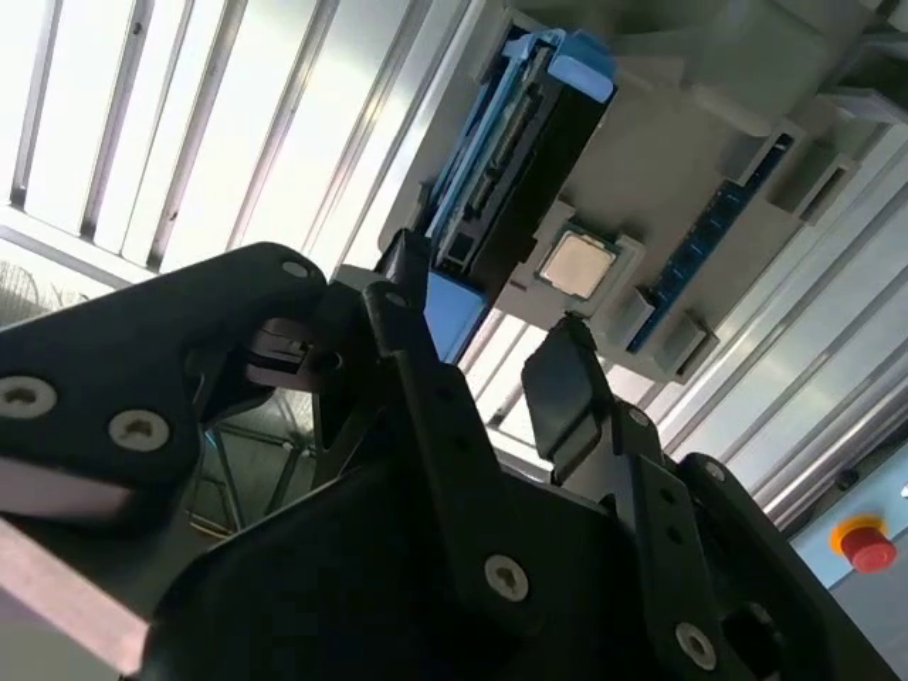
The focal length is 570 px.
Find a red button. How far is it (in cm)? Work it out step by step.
Pixel: (868, 549)
Edges: (853, 564), (883, 534)
Size in the image = √((883 − 853)² + (564 − 534)²) = 42 px
Physical size ≈ 2.8 cm
Distance = focal length × physical size ÷ size in the image = 570 × 2.8 ÷ 42 = 38.0 cm
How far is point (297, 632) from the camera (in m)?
0.056
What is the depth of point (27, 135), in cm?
30.5
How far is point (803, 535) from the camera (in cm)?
39.6
